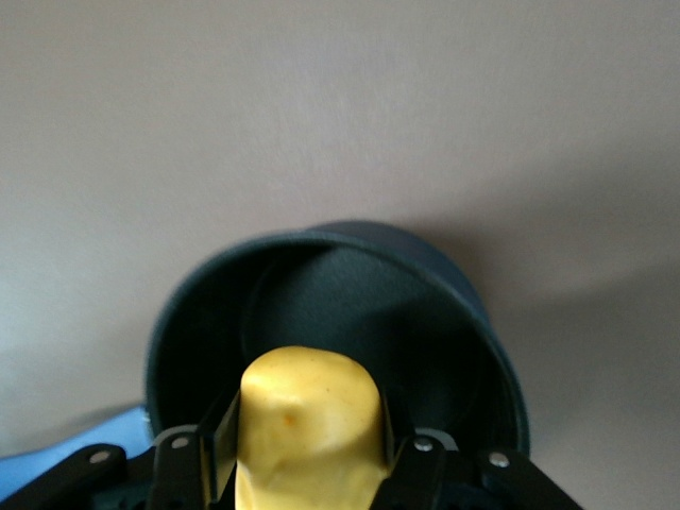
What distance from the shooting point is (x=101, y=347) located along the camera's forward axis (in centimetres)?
32.6

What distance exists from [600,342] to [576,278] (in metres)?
0.04

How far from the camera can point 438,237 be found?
0.24m

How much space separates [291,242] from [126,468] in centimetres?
9.4

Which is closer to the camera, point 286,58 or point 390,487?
point 390,487

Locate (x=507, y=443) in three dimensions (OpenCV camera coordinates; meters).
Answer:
(0.065, 0.074, 0.162)

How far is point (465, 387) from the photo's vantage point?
0.22m

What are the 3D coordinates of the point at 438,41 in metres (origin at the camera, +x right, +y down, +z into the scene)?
(0.051, -0.114, 0.217)

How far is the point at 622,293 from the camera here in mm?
216

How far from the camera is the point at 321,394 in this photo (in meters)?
0.14

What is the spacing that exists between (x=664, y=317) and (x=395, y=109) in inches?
7.08

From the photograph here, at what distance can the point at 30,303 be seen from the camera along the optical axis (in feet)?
1.11

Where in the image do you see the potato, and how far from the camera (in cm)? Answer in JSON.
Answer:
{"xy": [306, 426], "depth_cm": 13.4}

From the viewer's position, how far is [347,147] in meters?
0.24

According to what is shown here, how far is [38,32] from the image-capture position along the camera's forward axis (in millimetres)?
284

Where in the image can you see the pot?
(446, 308)

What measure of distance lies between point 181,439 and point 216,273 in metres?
0.10

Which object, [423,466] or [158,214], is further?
[158,214]

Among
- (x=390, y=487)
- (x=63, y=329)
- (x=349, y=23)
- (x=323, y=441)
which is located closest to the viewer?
(x=390, y=487)
